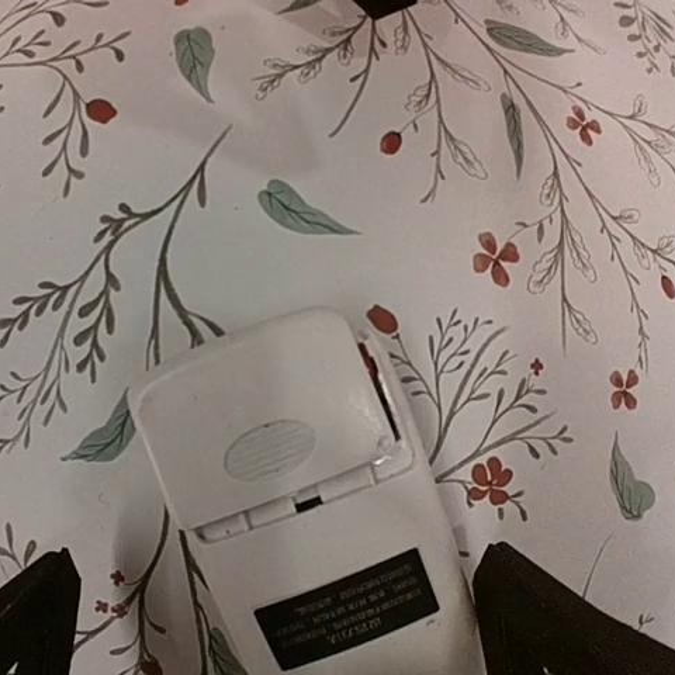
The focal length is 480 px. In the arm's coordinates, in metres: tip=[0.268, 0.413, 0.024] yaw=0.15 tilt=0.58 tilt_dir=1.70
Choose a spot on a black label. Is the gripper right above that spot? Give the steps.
Black label: pixel (310, 626)
Going straight down, the gripper lands at: (275, 582)
Offset right in the image: about 0.007 m
Offset up in the image: about -0.009 m
Image right, in the arm's axes = (cos(yaw), sin(yaw)) = (cos(0.15), sin(0.15)) = (0.989, 0.149)
Image up, in the arm's axes = (-sin(yaw), cos(yaw)) = (-0.149, 0.989)
Move = offset right * image right + offset up * image up = 0.007 * (0.989, 0.149) + (-0.009) * (-0.149, 0.989) = (0.008, -0.008) m
Goal = tip + move = (0.268, 0.413) + (0.008, -0.008) = (0.276, 0.405) m
Distance to move = sqrt(0.008^2 + (-0.008)^2) = 0.011 m
Lined up (within 0.02 m)? 0.011 < 0.02, so yes
